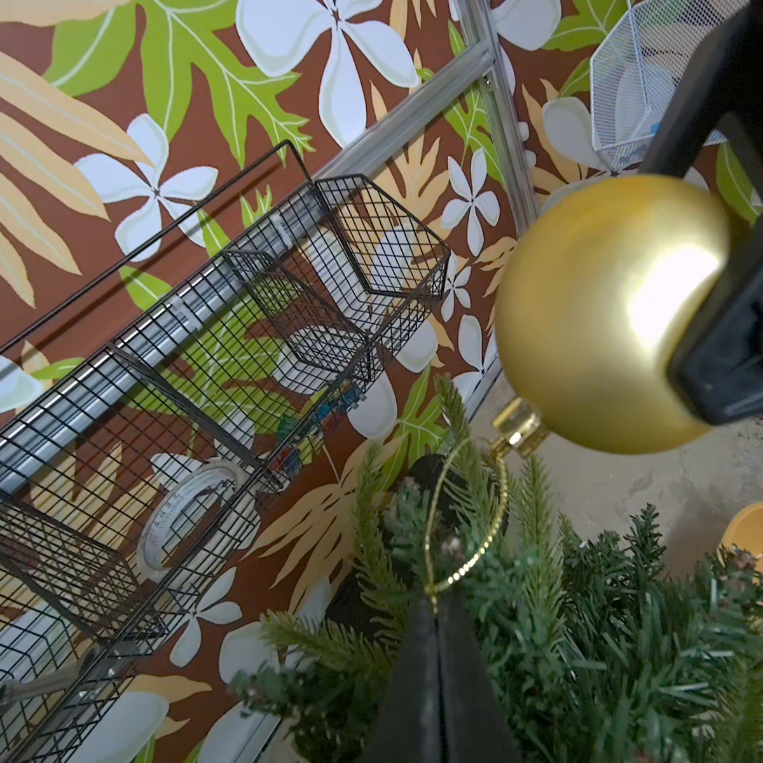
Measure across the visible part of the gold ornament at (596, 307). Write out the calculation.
Physical size ≈ 3.7 cm
Opposite edges: (499, 293), (688, 322)
Size in the image = √((688 - 499)² + (322 - 293)²) = 191 px
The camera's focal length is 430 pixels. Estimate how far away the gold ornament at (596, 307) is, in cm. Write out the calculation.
Distance from the camera = focal length × physical size / size in the image = 430 × 3.7 / 191 = 8.3 cm
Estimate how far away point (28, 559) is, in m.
0.33
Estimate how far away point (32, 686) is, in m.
0.28
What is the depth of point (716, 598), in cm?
14.4
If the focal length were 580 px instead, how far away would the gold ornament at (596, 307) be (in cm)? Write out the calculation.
Distance from the camera = focal length × physical size / size in the image = 580 × 3.7 / 191 = 11.2 cm
